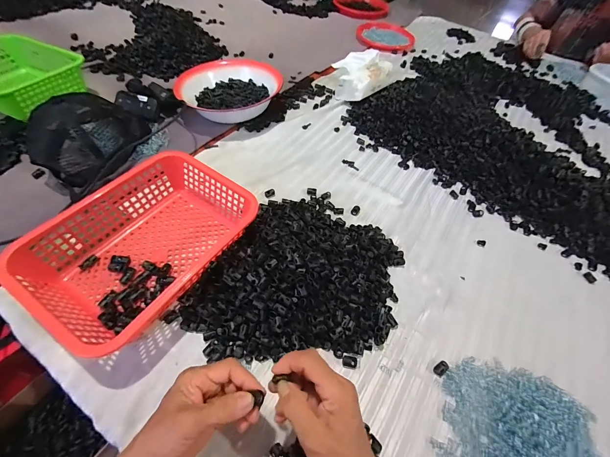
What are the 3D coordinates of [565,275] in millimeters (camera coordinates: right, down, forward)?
(479, 86, 521)

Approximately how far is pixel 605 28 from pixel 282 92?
1.234 m

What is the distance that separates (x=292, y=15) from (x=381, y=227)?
1.073m

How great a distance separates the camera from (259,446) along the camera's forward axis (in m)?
0.337

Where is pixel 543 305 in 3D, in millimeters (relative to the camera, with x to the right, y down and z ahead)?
(410, 132, 488)

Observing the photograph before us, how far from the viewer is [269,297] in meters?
0.406

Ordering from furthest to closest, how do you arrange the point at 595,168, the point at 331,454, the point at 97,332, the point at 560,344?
the point at 595,168 → the point at 560,344 → the point at 97,332 → the point at 331,454

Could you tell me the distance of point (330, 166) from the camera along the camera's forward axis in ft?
2.088

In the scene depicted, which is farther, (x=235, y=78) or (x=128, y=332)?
(x=235, y=78)

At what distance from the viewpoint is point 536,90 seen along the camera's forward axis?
0.863 meters

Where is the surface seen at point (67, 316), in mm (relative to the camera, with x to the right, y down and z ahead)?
(-296, 110, 352)

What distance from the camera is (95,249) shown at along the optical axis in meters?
0.453

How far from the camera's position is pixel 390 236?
52.5cm

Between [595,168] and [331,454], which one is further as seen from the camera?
[595,168]

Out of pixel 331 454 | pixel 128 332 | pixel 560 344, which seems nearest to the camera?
pixel 331 454

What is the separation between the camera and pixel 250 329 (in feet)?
1.304

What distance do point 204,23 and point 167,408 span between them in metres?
1.237

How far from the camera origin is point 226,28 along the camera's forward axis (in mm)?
1040

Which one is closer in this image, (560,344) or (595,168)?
(560,344)

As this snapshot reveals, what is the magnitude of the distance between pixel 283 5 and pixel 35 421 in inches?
61.38

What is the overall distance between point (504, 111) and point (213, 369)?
101.1 centimetres

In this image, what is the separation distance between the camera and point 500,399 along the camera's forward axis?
1.248 ft

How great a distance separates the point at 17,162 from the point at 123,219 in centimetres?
28.2
